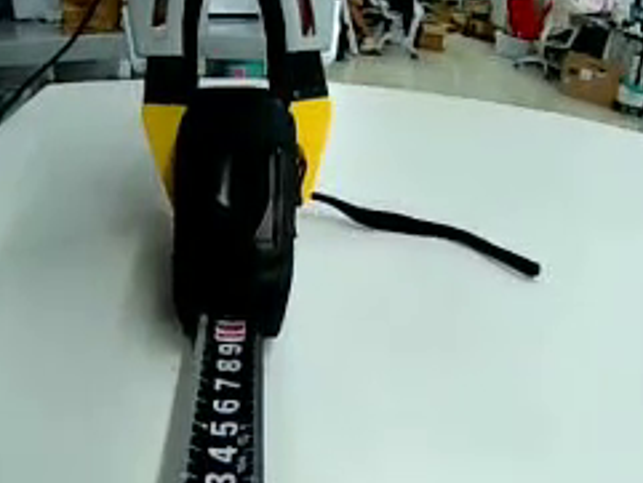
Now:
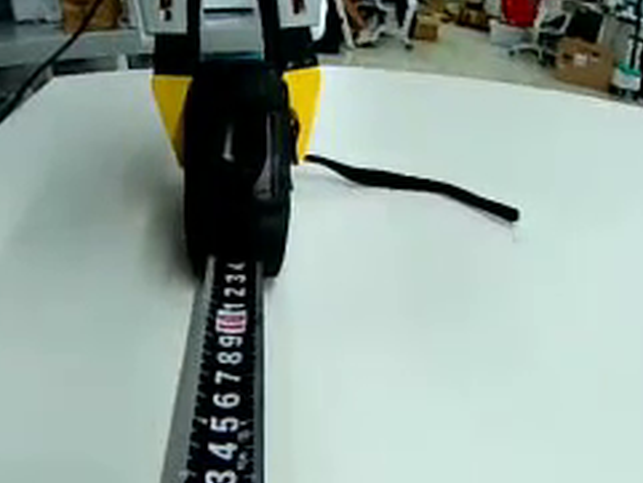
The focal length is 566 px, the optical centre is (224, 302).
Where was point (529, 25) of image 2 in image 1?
[535, 38]
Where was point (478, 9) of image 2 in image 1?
[485, 20]
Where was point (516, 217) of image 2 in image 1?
[535, 271]
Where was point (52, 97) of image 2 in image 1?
[42, 109]
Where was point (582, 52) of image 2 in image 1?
[588, 67]
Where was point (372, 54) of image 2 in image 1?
[376, 62]
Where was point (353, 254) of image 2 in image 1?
[359, 318]
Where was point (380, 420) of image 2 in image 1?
out of view
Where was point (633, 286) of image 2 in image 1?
out of view
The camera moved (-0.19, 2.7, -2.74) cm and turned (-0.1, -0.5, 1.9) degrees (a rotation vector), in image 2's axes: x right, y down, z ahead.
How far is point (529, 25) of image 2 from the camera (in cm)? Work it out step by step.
Match in image 1: (535, 38)
Lens distortion: too large to triangulate
Depth by eye: about 405.3 cm
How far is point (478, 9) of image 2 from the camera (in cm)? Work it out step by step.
Match in image 1: (485, 20)
Lens distortion: too large to triangulate
Depth by eye: about 468.8 cm
